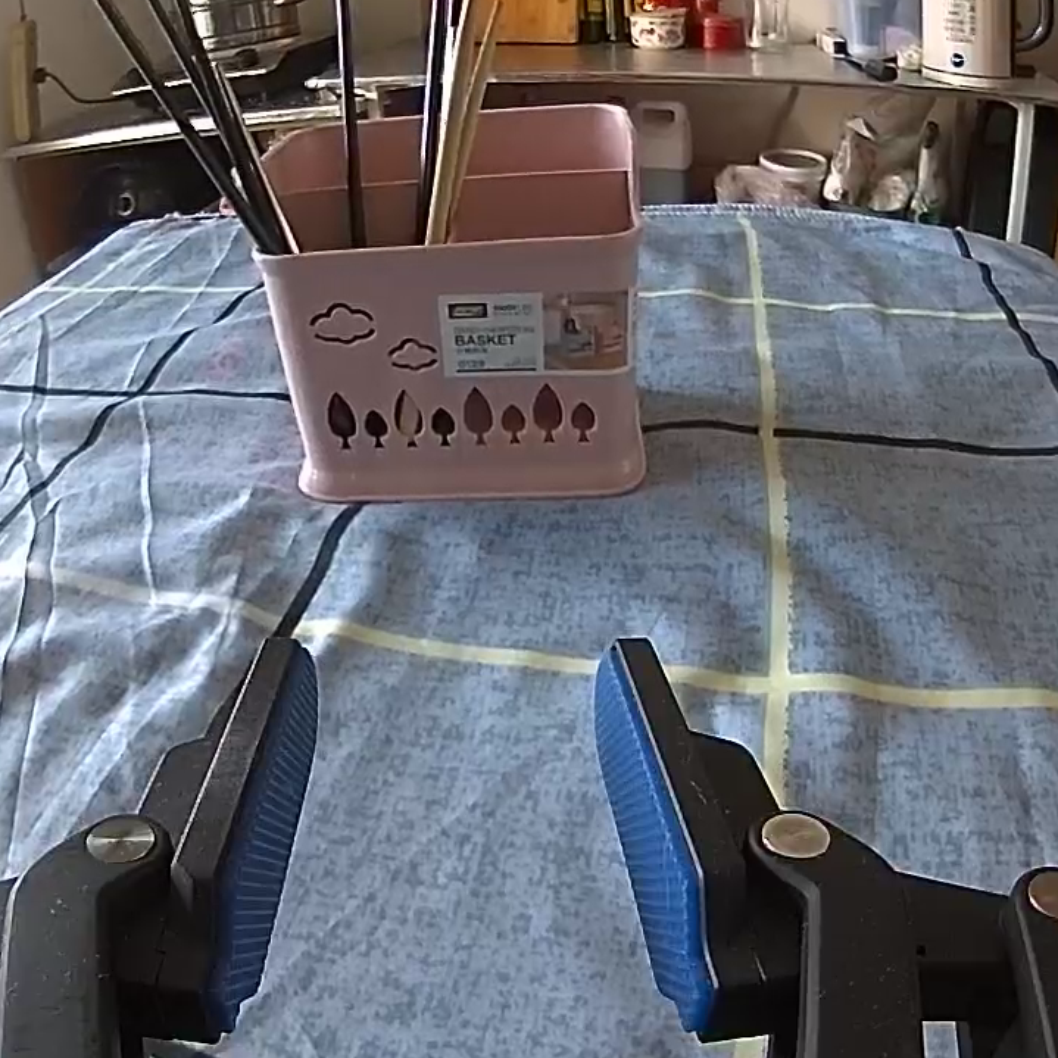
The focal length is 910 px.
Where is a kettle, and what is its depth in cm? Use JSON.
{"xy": [973, 31], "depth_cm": 102.2}
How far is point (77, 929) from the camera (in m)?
0.063
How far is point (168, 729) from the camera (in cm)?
27.5
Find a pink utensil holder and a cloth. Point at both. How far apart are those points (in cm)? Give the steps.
Pink utensil holder: pixel (474, 364), depth ~ 34.9 cm
Cloth: pixel (924, 551), depth ~ 30.0 cm
Offset across the image ~ 18.0 cm
Depth offset = 34.9 - 30.0 = 4.9 cm
Distance = sqrt(offset across the image**2 + depth offset**2) = sqrt(18.0**2 + 4.9**2) = 18.7 cm
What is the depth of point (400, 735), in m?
0.267
